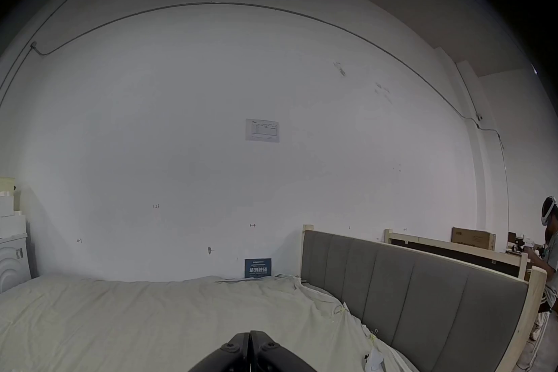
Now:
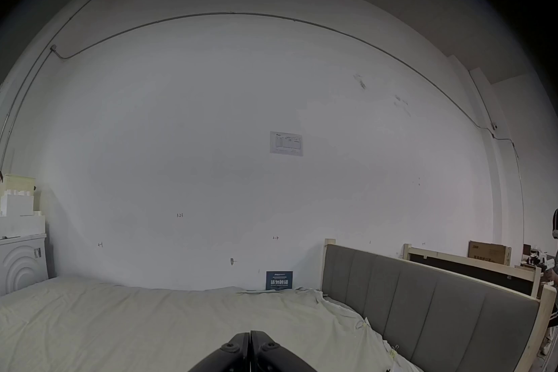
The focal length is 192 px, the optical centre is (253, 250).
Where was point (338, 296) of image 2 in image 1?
[316, 281]
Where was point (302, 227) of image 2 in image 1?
[279, 213]
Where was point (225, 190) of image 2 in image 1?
[200, 179]
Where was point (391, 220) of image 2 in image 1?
[371, 205]
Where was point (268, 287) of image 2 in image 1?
[247, 275]
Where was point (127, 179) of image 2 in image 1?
[103, 172]
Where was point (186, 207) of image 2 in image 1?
[162, 198]
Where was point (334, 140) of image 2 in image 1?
[311, 126]
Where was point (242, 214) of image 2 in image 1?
[218, 203]
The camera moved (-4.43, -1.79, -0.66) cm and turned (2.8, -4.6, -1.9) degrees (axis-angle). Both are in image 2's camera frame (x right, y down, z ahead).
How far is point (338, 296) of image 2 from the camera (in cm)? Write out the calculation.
In image 1: (316, 281)
Lens distortion: too large to triangulate
Depth ~ 92.6 cm
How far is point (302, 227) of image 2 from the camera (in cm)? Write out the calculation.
In image 1: (279, 213)
Lens distortion: small
Without the rotation = (279, 213) rotated by (-2.8, 4.6, 1.9) degrees = (296, 223)
Shift in x = 296 - 302 = -6 px, too small to triangulate
Depth ~ 122.4 cm
